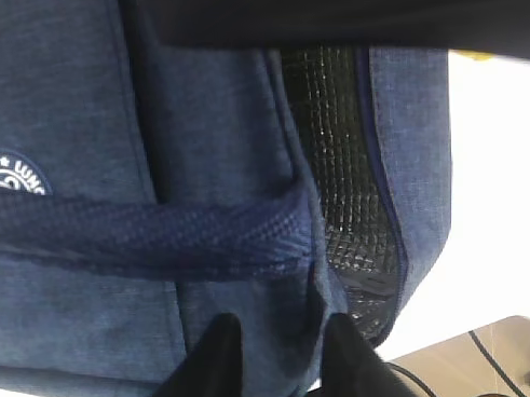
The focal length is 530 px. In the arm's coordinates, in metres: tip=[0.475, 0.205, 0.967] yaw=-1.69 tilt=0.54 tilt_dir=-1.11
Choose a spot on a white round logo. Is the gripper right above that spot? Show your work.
White round logo: pixel (8, 169)
Spot straight below the gripper: (283, 352)
Error right in the image ~ -0.055 m
Error up in the image ~ 0.040 m
Image right, in the arm's axes = (cos(yaw), sin(yaw)) = (cos(-1.69), sin(-1.69)) = (-0.119, -0.993)
Image up, in the arm's axes = (-sin(yaw), cos(yaw)) = (0.993, -0.119)
Move = error right * image right + error up * image up = -0.055 * (-0.119, -0.993) + 0.040 * (0.993, -0.119) = (0.046, 0.050) m
Goal = tip + move = (0.475, 0.205) + (0.046, 0.050) = (0.521, 0.255) m
Distance to move = sqrt(0.046**2 + 0.050**2) = 0.068 m
Lined up (within 0.02 m)? 0.068 >= 0.02, so no
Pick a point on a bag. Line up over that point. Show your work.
Bag: pixel (72, 84)
Spot straight below the gripper: (283, 352)
Error right in the image ~ -0.037 m
Error up in the image ~ 0.066 m
Image right, in the arm's axes = (cos(yaw), sin(yaw)) = (cos(-1.69), sin(-1.69)) = (-0.119, -0.993)
Image up, in the arm's axes = (-sin(yaw), cos(yaw)) = (0.993, -0.119)
Move = error right * image right + error up * image up = -0.037 * (-0.119, -0.993) + 0.066 * (0.993, -0.119) = (0.070, 0.029) m
Goal = tip + move = (0.475, 0.205) + (0.070, 0.029) = (0.545, 0.234) m
Distance to move = sqrt(0.070**2 + 0.029**2) = 0.076 m
Lined up to begin with (within 0.02 m)? 0.076 >= 0.02, so no
